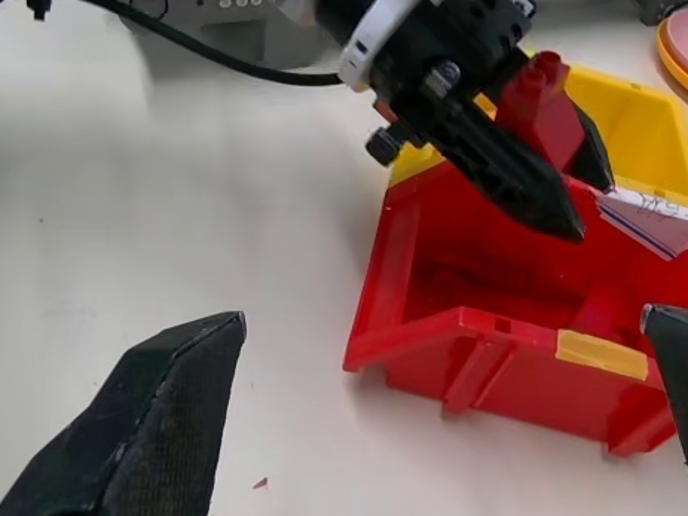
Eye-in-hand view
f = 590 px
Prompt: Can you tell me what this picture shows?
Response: A black robotic gripper holds a small red block near red and yellow plastic bins on a white surface, with another gripper's dark fingers at the photo's edges.

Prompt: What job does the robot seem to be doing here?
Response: Sorting blocks into bins.

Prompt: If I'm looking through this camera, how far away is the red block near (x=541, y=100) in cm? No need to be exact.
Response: Around 21 centimetres

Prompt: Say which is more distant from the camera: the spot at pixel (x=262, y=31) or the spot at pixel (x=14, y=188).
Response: The spot at pixel (x=262, y=31)

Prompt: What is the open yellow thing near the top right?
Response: It's a plastic bin.

